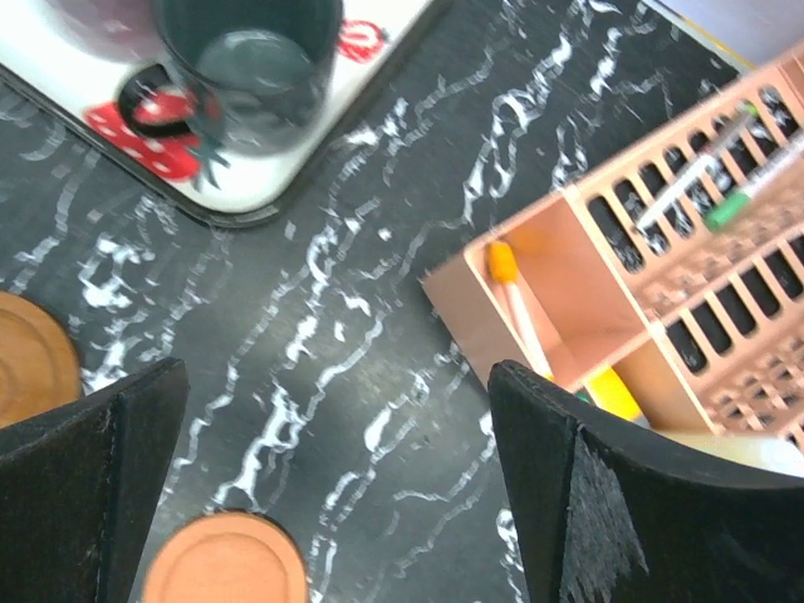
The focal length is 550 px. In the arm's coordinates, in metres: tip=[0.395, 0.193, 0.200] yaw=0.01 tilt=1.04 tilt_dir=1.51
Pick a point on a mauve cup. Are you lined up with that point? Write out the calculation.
Mauve cup: pixel (108, 25)
Where the gripper would land if lowered vertically: (311, 384)
Error right in the picture ≈ -0.121 m
Error up in the picture ≈ 0.207 m
Picture right, in the arm's axes = (cos(yaw), sin(yaw)) = (cos(0.01), sin(0.01)) = (1.000, 0.010)
Picture up, in the arm's axes = (-sin(yaw), cos(yaw)) = (-0.010, 1.000)
Move = error right * picture right + error up * picture up = -0.121 * (1.000, 0.010) + 0.207 * (-0.010, 1.000) = (-0.123, 0.206) m
Target = tip + move = (0.395, 0.193) + (-0.123, 0.206) = (0.272, 0.399) m
Distance to move = sqrt((-0.123)^2 + 0.206^2) = 0.240 m
Lined up (within 0.02 m)? 0.240 >= 0.02, so no
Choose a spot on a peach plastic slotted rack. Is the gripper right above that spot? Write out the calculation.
Peach plastic slotted rack: pixel (736, 319)
Where the gripper would land if lowered vertically: (311, 384)
Error right in the picture ≈ 0.289 m
Error up in the picture ≈ 0.041 m
Picture right, in the arm's axes = (cos(yaw), sin(yaw)) = (cos(0.01), sin(0.01)) = (1.000, 0.010)
Picture up, in the arm's axes = (-sin(yaw), cos(yaw)) = (-0.010, 1.000)
Move = error right * picture right + error up * picture up = 0.289 * (1.000, 0.010) + 0.041 * (-0.010, 1.000) = (0.289, 0.044) m
Target = tip + move = (0.395, 0.193) + (0.289, 0.044) = (0.684, 0.237) m
Distance to move = sqrt(0.289^2 + 0.044^2) = 0.292 m
Lined up (within 0.02 m)? 0.292 >= 0.02, so no
